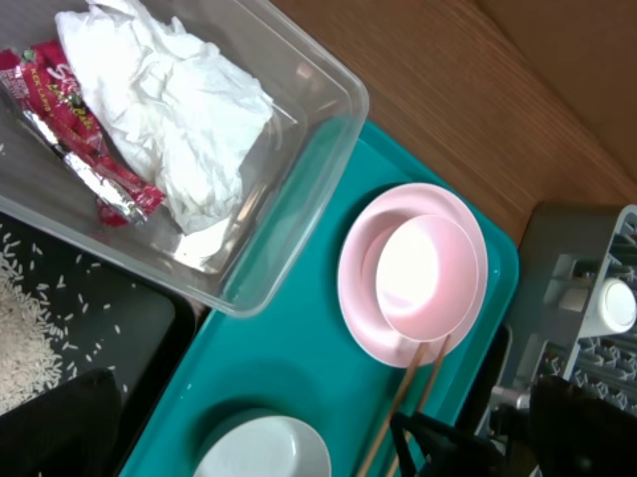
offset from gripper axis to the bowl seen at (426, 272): 4 in right / 6 in down
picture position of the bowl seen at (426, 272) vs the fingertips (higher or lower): higher
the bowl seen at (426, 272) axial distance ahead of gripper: 13 in
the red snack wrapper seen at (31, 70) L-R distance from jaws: 7 in left
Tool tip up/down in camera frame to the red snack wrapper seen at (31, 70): up
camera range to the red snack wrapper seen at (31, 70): 11 in
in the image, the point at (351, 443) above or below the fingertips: below
